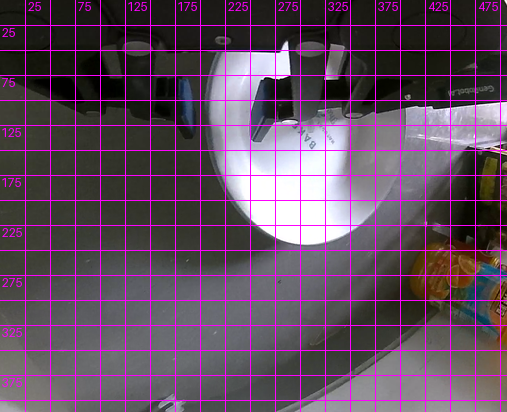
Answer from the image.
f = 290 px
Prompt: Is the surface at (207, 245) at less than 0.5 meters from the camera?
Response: yes

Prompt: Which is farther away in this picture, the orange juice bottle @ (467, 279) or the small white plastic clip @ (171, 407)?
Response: the orange juice bottle

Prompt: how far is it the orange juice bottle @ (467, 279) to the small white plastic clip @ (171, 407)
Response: about 0.356 meters

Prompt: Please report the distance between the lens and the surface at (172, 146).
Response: about 0.173 meters

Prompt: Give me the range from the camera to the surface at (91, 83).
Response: about 0.065 meters

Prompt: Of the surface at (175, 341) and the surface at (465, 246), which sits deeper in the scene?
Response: the surface at (465, 246)

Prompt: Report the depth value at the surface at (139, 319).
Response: about 0.193 meters

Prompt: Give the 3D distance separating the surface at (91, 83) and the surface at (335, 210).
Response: about 0.191 meters

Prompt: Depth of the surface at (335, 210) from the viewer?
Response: about 0.220 meters

